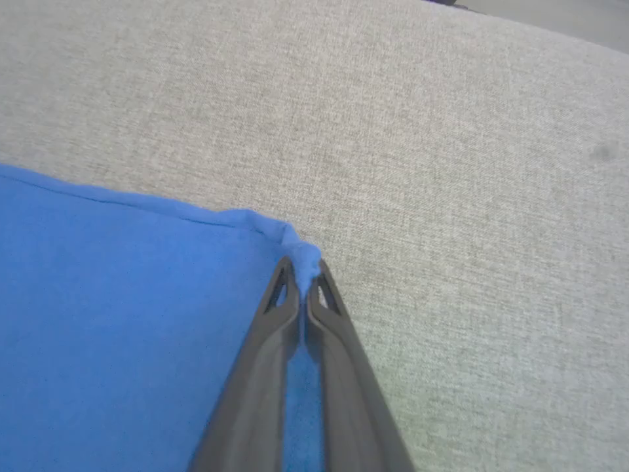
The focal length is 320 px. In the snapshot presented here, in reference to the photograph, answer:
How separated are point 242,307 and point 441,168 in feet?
0.350

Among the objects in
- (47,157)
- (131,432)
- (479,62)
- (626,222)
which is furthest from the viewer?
(479,62)

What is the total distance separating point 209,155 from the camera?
139 mm

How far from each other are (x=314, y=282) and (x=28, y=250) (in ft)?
0.364

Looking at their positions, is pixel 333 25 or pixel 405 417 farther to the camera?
pixel 333 25

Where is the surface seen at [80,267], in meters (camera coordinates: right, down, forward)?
(-0.088, 0.012, 0.115)

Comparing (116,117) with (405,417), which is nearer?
(405,417)

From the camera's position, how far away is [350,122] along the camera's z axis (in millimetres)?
153

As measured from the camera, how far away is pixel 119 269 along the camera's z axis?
11.7 cm

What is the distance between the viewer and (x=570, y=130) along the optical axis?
0.552 ft

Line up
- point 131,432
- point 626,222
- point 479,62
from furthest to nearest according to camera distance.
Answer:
point 479,62, point 626,222, point 131,432

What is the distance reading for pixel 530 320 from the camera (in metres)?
0.134

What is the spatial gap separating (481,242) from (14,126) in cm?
21.3

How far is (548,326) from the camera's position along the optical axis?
13.5 cm

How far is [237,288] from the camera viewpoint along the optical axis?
120mm

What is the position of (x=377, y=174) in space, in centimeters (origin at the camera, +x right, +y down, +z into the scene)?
(2.8, -2.7, 14.6)

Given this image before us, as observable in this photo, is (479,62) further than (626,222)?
Yes

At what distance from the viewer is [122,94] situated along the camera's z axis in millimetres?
144

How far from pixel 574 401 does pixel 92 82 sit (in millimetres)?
247

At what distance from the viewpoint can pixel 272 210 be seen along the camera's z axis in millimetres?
135

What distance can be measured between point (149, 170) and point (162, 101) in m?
0.036

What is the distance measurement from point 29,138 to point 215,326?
4.73 inches

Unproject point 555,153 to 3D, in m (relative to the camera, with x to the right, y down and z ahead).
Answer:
(0.116, -0.040, 0.162)
